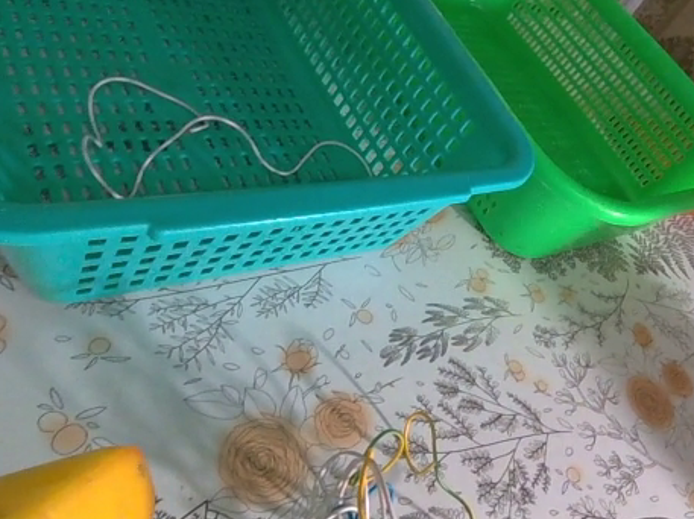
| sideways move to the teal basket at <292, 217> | Left: 2.1 inches. |
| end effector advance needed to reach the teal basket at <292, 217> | 5.1 inches. |
